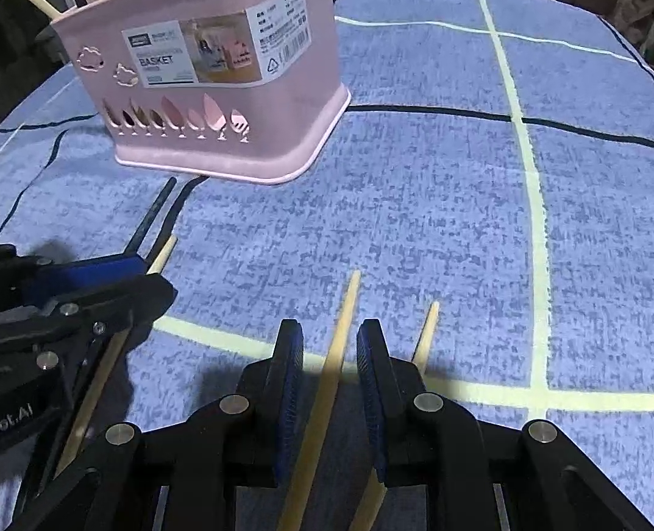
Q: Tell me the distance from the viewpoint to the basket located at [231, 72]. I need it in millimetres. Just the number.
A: 137
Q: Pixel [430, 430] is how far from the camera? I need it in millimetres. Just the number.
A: 73
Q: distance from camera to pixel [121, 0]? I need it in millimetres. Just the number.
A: 114
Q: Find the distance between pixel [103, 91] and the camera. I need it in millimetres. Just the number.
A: 172
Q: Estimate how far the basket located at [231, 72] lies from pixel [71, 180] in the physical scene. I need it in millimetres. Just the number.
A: 161
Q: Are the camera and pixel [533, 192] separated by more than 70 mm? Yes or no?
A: Yes.
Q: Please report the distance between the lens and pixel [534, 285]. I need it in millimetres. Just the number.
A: 128
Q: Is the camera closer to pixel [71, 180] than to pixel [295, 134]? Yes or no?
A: No.
